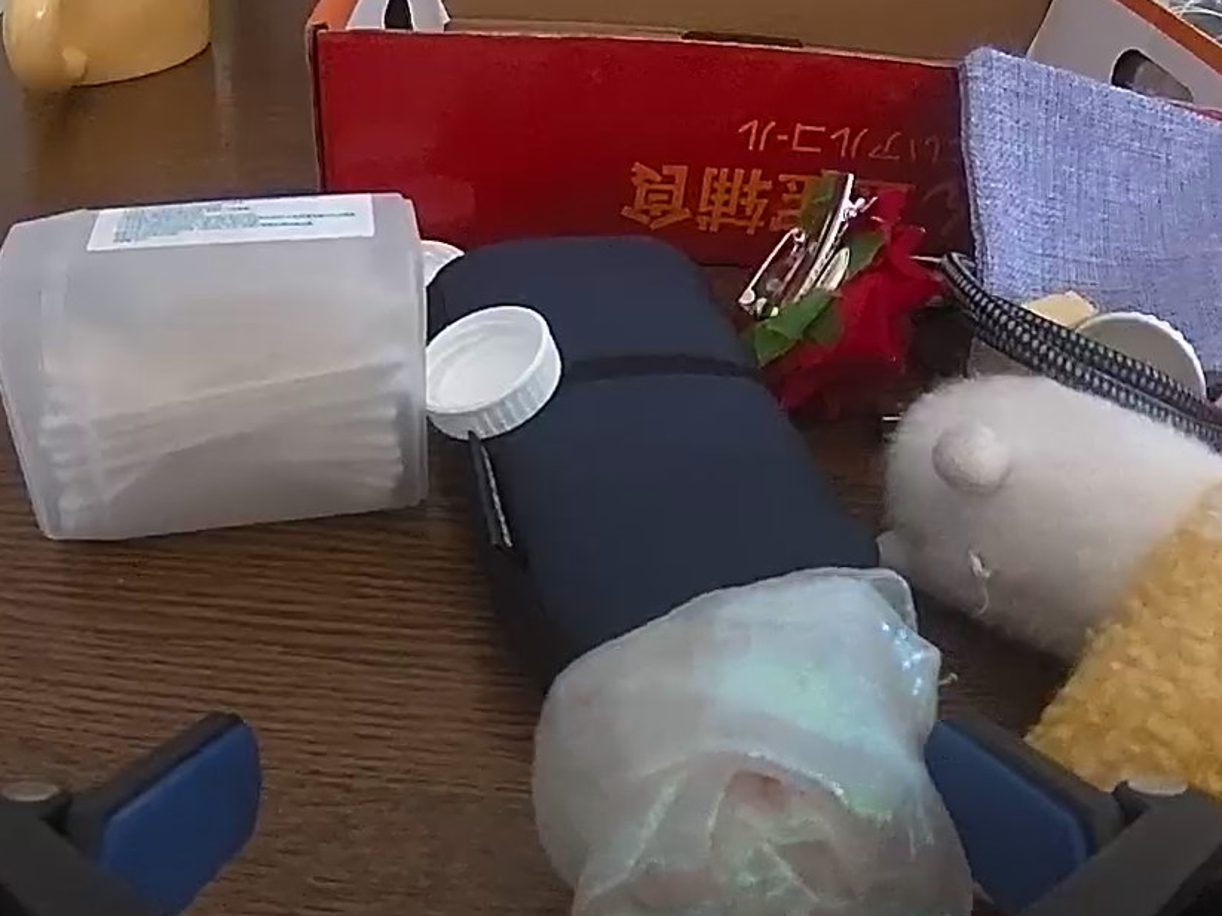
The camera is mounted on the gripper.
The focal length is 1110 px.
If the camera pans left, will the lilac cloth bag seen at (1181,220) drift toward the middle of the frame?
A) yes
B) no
B
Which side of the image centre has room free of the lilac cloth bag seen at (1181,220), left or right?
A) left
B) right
A
